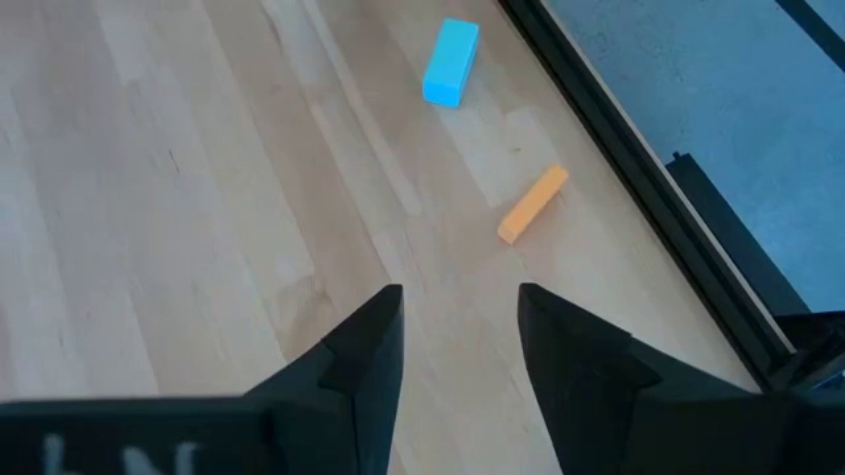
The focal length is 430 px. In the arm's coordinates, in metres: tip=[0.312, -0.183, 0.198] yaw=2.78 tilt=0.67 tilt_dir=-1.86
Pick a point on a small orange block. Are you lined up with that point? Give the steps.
Small orange block: pixel (547, 186)
Going straight down, the gripper lands at: (451, 349)
Offset right in the image ≈ 0.070 m
Offset up in the image ≈ 0.110 m
Image right, in the arm's axes = (cos(yaw), sin(yaw)) = (cos(2.78), sin(2.78)) = (-0.935, 0.354)
Image up, in the arm's axes = (-sin(yaw), cos(yaw)) = (-0.354, -0.935)
Move = offset right × image right + offset up × image up = 0.070 × (-0.935, 0.354) + 0.110 × (-0.354, -0.935) = (-0.104, -0.078) m
Target = tip + move = (0.312, -0.183) + (-0.104, -0.078) = (0.208, -0.261) m
Distance to move = √((-0.104)² + (-0.078)²) = 0.130 m
Lined up (within 0.02 m)? 0.130 ≥ 0.02, so no
